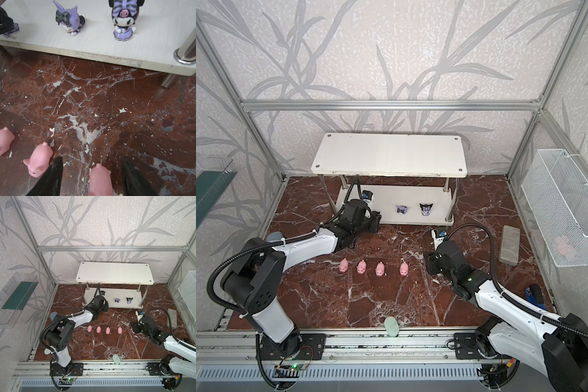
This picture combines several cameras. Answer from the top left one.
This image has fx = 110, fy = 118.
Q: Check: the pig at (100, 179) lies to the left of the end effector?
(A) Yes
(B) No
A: B
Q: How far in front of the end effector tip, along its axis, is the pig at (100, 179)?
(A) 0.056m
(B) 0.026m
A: B
